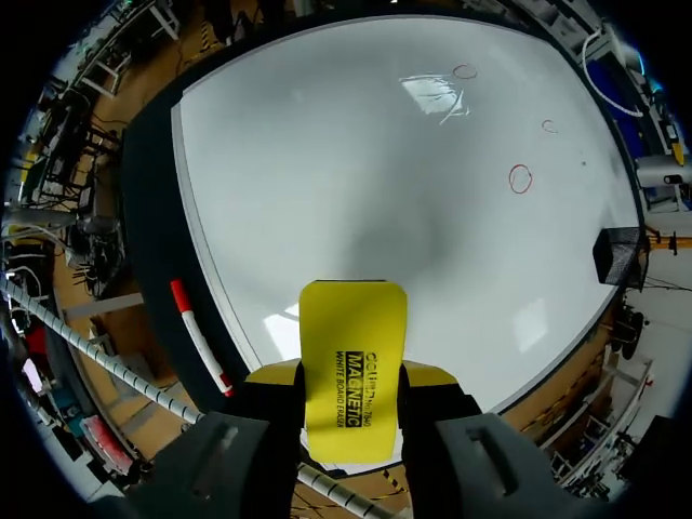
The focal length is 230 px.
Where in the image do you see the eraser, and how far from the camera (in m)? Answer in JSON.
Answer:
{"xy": [354, 358], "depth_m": 0.090}

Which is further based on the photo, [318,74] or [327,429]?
[318,74]

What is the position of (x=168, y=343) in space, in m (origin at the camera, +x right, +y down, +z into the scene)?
(-0.235, 0.101, 0.208)

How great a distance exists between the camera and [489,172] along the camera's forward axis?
19.7 cm

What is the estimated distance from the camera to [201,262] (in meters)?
0.199

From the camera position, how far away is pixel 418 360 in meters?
0.204

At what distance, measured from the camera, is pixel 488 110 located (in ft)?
0.633

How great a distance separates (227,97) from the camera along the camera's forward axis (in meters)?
0.191

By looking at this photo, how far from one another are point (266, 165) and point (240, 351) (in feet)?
0.618

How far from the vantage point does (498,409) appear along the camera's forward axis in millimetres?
210

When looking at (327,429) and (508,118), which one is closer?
(327,429)

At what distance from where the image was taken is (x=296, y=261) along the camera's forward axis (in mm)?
199

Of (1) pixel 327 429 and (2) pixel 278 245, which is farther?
(2) pixel 278 245

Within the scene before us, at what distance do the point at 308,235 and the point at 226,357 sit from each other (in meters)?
0.162

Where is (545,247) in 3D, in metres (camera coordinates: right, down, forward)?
(0.234, -0.021, 0.200)

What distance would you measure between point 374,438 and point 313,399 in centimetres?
3.7

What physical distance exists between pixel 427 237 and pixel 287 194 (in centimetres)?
13.5

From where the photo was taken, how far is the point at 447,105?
0.193 metres
